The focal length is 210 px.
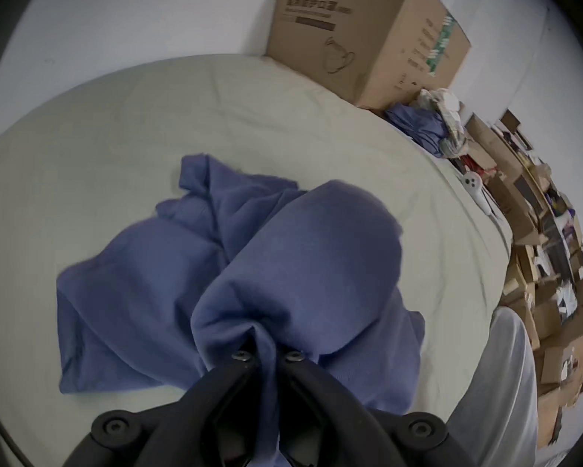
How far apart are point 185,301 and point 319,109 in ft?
1.514

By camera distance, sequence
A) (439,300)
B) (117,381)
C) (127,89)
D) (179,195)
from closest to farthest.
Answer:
(117,381) < (179,195) < (439,300) < (127,89)

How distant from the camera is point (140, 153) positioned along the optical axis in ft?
0.714

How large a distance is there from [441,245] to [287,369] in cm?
31.7

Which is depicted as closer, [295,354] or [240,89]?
[295,354]

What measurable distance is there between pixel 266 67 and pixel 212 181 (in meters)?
0.665

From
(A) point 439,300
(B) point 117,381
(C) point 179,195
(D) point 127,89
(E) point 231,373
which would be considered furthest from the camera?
(D) point 127,89

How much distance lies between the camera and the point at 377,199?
26.3 centimetres

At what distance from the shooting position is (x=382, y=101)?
22.07 inches

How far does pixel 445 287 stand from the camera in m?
0.235

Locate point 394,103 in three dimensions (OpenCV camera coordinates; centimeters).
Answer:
(36.0, -44.8, 58.6)

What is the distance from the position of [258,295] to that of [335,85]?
2.311ft

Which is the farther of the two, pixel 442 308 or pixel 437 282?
pixel 437 282

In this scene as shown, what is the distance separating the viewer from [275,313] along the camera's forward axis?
99 millimetres

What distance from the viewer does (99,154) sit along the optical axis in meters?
0.201

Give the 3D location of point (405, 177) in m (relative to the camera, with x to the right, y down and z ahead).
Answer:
(0.215, -0.107, 0.355)

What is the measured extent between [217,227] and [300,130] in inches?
10.02

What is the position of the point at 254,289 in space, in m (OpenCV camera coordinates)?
(-0.018, 0.027, 0.098)

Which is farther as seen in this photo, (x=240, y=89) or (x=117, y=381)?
(x=240, y=89)

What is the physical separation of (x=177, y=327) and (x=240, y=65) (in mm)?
755

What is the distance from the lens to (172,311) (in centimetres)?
12.2

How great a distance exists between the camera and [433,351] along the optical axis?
0.179 meters

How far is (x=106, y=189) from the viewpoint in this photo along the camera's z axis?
176mm
